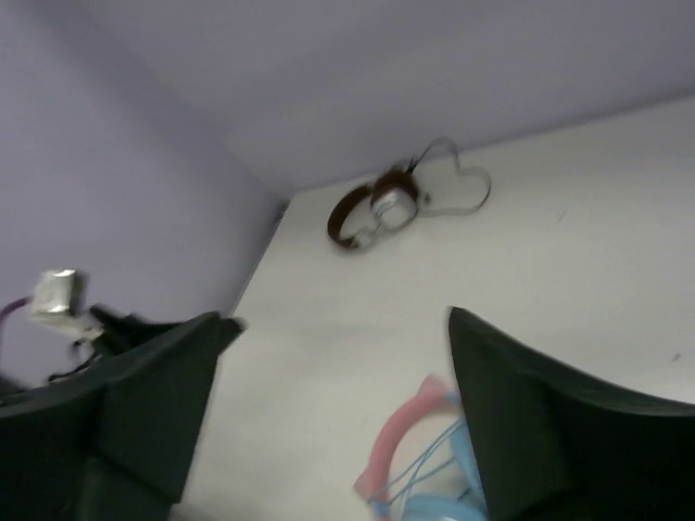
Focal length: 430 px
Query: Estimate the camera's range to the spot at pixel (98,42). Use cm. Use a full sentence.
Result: The camera sees the spot at pixel (98,42) at a depth of 82.2 cm.
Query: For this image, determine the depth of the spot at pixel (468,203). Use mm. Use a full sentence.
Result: The z-distance from the camera to the spot at pixel (468,203) is 687 mm.
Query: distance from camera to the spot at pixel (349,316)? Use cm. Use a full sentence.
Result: The spot at pixel (349,316) has a depth from the camera of 69.7 cm.
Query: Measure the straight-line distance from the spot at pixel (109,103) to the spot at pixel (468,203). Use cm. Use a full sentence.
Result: A string stretched from the spot at pixel (109,103) to the spot at pixel (468,203) would measure 70.9 cm.
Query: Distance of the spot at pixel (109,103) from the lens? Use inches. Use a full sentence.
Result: From the lens, the spot at pixel (109,103) is about 32.6 in away.
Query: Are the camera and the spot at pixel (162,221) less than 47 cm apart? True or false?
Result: false
